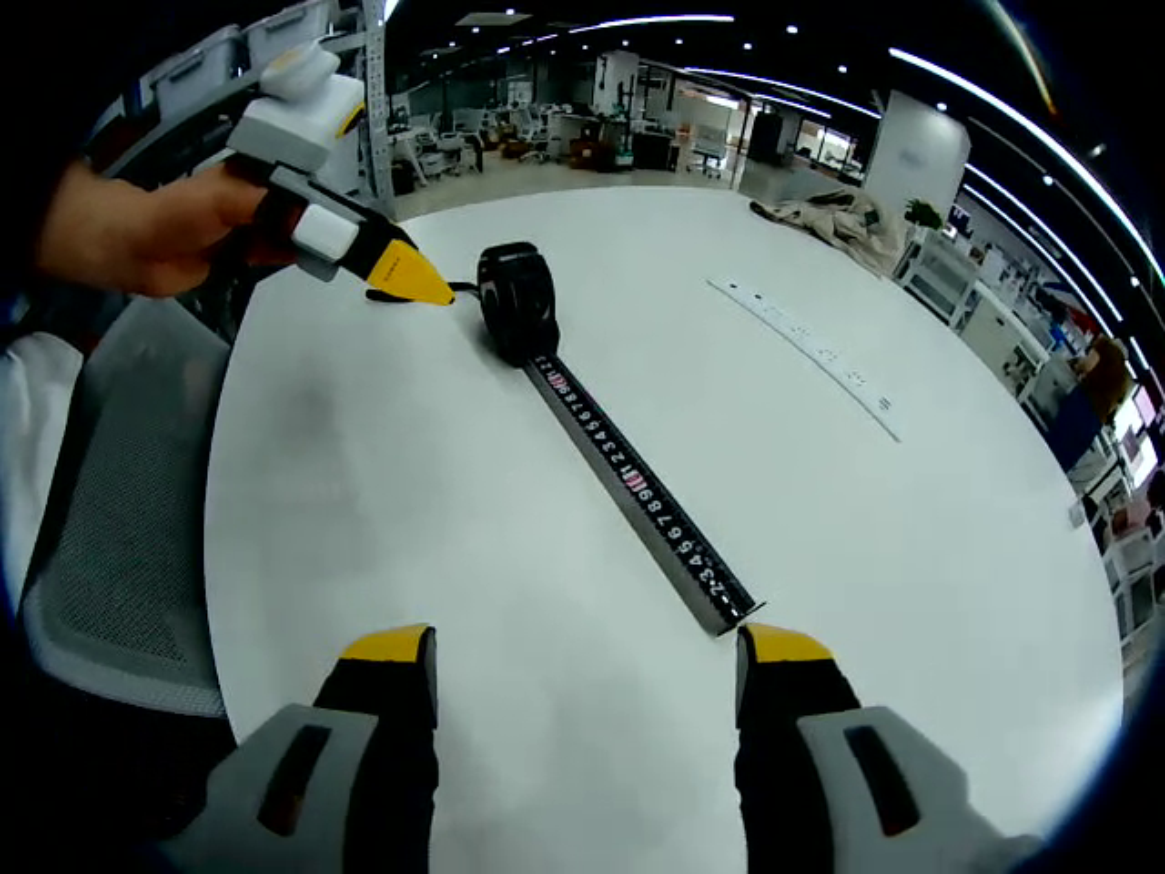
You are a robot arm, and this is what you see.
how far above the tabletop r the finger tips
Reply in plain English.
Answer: I'd estimate 6.6 cm.
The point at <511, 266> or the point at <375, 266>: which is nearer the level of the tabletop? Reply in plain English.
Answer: The point at <511, 266> is lower.
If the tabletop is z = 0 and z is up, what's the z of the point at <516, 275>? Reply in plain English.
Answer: Its height is 7.4 cm.
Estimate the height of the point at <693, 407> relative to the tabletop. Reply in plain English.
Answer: Its height is 0.0 cm.
